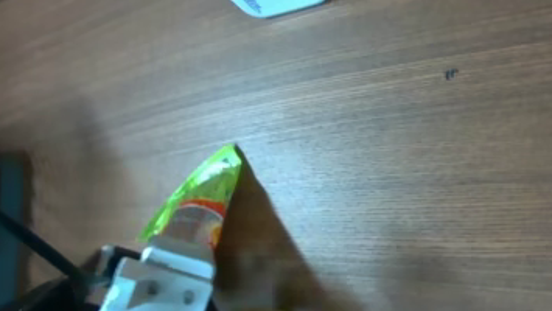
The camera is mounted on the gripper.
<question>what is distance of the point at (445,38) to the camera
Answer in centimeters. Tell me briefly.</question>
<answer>About 38.2 cm.</answer>
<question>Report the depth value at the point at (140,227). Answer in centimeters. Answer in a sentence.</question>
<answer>It's roughly 55.1 cm from the lens.</answer>
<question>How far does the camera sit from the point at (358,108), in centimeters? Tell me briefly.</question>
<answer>Roughly 42.0 cm from the viewpoint.</answer>
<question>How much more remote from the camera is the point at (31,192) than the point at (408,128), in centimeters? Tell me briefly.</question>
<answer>28.4 cm.</answer>
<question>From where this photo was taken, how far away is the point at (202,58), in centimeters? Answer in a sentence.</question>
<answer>The depth is 53.2 cm.</answer>
